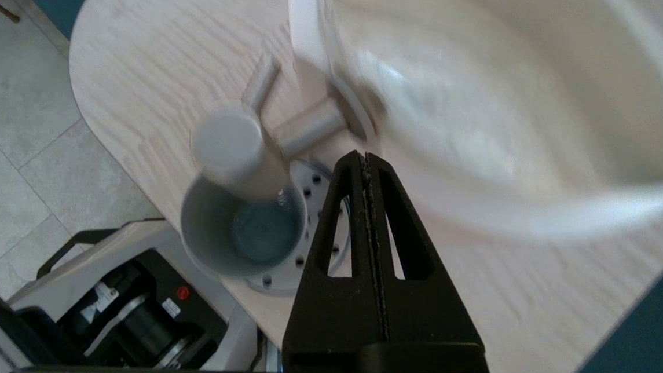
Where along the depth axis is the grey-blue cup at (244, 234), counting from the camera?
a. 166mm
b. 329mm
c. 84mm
b. 329mm

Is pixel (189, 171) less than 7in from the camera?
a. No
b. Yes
a. No

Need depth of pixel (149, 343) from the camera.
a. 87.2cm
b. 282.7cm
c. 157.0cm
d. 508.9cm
a. 87.2cm

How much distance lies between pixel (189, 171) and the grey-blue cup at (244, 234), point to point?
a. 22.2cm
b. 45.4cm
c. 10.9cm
c. 10.9cm

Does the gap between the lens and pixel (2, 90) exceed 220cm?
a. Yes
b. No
b. No

